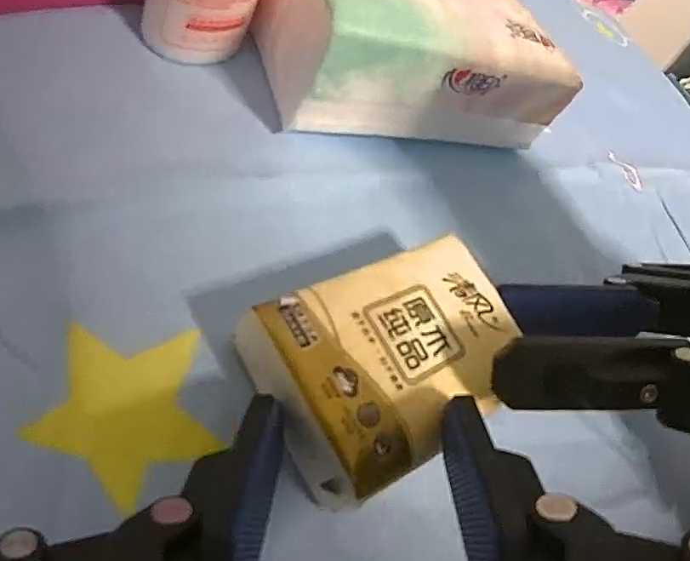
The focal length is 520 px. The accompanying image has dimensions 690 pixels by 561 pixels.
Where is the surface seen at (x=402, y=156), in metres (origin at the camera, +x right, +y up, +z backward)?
(0.022, 0.049, -0.203)

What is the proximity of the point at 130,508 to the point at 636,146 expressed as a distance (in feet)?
1.170

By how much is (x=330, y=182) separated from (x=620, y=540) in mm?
146

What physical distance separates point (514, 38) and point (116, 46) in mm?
158

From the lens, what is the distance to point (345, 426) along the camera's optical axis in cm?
11.3

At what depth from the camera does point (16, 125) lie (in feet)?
0.465

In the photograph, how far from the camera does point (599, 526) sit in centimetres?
6.9

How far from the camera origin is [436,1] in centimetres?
17.1

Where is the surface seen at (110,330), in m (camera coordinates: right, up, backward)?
(-0.061, -0.013, -0.126)

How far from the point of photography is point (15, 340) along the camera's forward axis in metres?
0.113

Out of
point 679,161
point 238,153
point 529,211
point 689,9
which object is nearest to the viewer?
point 238,153

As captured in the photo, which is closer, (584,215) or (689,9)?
(584,215)

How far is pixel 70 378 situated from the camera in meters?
0.116

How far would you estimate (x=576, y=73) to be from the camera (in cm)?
20.2

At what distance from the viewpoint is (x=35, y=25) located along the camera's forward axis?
0.546 ft

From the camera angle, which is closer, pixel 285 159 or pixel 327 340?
pixel 327 340

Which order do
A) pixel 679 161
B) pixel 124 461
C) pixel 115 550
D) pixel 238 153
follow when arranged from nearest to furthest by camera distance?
1. pixel 115 550
2. pixel 124 461
3. pixel 238 153
4. pixel 679 161

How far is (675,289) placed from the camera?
15.3 cm

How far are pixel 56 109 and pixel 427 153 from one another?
0.473 ft

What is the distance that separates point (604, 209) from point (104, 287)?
0.237m

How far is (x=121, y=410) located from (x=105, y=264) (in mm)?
41

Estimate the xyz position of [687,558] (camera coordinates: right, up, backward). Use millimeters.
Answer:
(52, -43, -59)

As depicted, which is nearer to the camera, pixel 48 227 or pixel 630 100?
pixel 48 227
